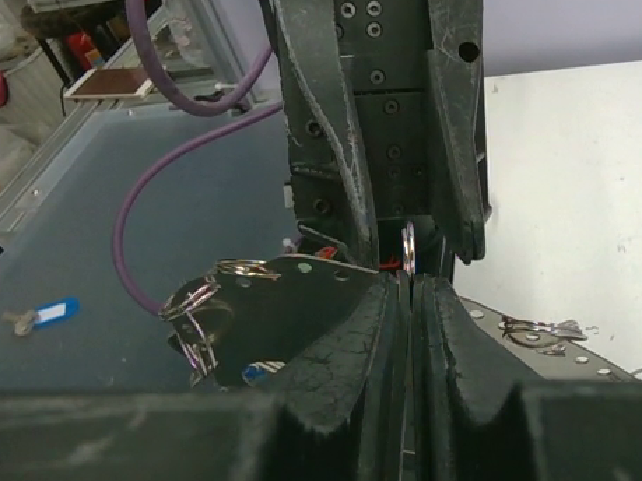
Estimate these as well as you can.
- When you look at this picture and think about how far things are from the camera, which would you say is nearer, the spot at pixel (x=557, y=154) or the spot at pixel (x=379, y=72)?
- The spot at pixel (x=379, y=72)
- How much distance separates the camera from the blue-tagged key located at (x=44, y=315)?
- 63.0 centimeters
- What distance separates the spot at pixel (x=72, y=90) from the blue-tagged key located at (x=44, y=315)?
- 49.6 centimeters
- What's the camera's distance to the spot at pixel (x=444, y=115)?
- 19.3 centimeters
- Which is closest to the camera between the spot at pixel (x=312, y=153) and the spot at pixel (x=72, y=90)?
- The spot at pixel (x=312, y=153)
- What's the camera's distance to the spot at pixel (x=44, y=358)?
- 59.0 centimeters
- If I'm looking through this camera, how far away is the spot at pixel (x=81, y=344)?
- 58.8 centimeters
